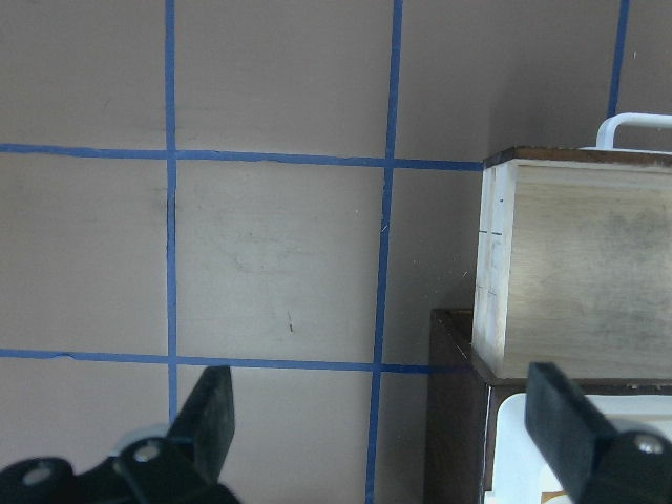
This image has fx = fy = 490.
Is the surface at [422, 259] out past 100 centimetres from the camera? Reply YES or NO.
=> NO
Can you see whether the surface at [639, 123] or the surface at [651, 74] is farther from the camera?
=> the surface at [651, 74]
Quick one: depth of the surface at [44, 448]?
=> 58.5 centimetres
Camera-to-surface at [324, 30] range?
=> 52.2 centimetres
